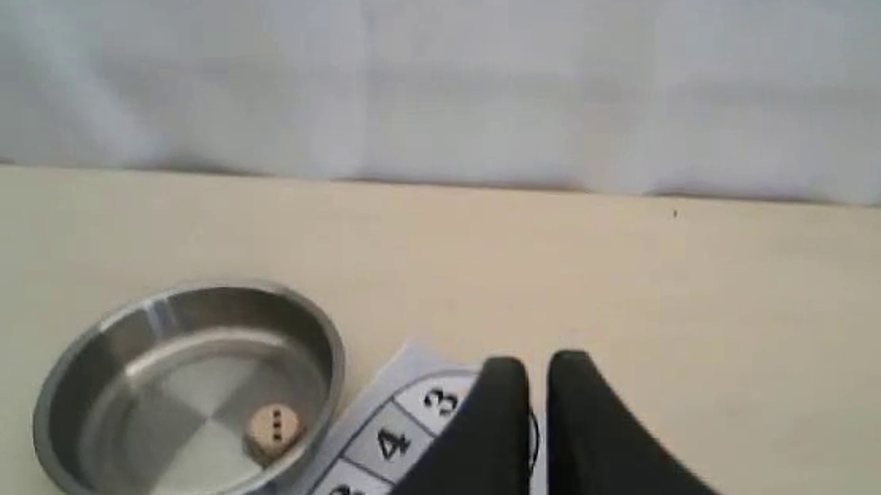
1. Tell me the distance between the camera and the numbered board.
about 20.8 inches
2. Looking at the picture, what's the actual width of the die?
about 1.4 inches
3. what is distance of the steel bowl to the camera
about 20.1 inches
